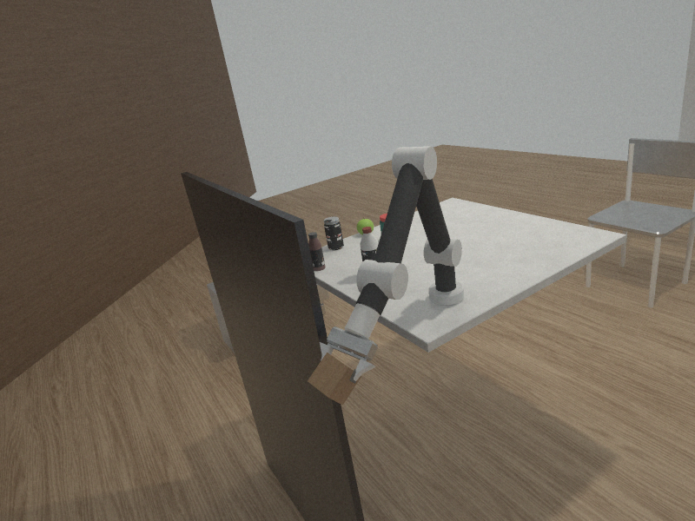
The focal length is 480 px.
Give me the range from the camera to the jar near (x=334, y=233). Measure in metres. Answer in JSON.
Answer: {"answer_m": 1.83}
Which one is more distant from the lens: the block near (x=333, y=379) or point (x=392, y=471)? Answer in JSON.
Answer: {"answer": "point (x=392, y=471)"}
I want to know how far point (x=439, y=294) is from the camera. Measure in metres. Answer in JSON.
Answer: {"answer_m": 1.35}
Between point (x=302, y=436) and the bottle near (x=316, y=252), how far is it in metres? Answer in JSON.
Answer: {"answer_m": 0.62}
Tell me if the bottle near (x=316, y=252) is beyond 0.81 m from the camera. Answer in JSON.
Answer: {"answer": true}
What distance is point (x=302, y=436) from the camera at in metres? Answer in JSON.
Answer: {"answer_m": 1.39}
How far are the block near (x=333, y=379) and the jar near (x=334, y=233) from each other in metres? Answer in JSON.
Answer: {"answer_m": 0.98}
